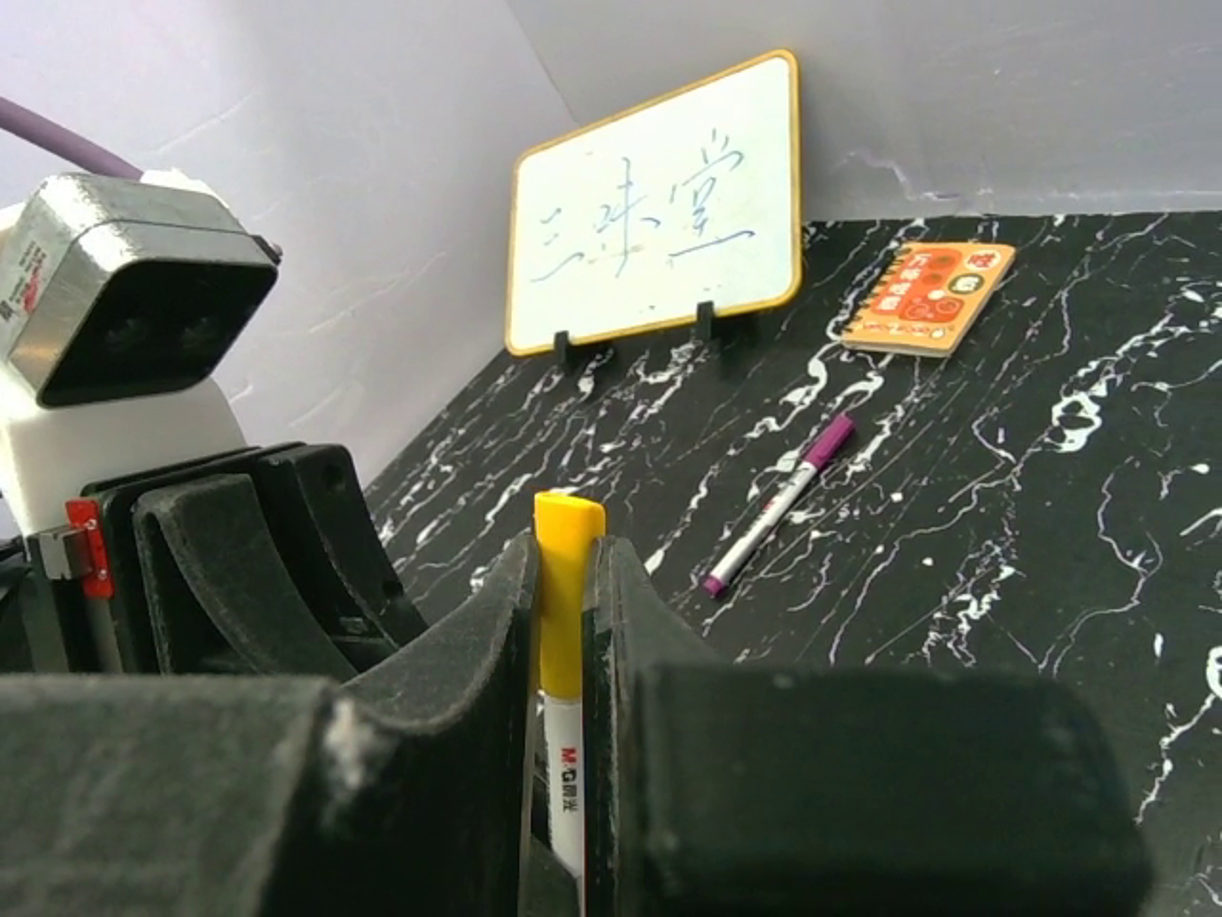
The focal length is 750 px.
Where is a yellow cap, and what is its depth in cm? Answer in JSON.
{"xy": [569, 524], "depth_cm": 14.3}
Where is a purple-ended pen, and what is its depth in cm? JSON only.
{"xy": [837, 430], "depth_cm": 45.9}
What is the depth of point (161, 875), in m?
0.028
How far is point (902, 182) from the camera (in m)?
0.602
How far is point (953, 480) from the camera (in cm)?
40.4
